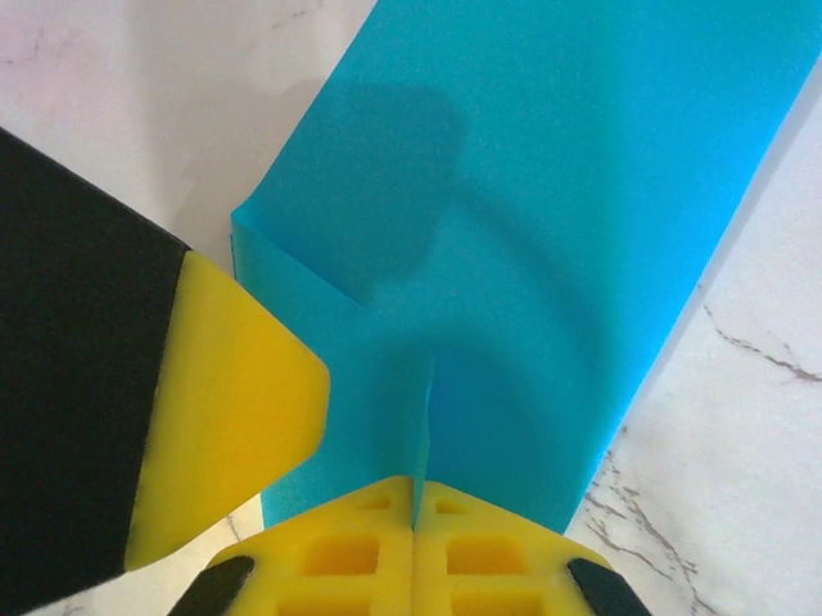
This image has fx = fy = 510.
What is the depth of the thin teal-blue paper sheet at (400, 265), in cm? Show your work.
Actual size ≈ 9.9 cm
Endpoints: (235, 265), (705, 265)
Size in the image = 705 − 235 = 470 px
Depth = focal length × actual size / size in the image = 510 × 9.9 / 470 = 10.7 cm
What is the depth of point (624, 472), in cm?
8.9
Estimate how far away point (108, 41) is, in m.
0.155
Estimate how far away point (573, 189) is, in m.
0.100
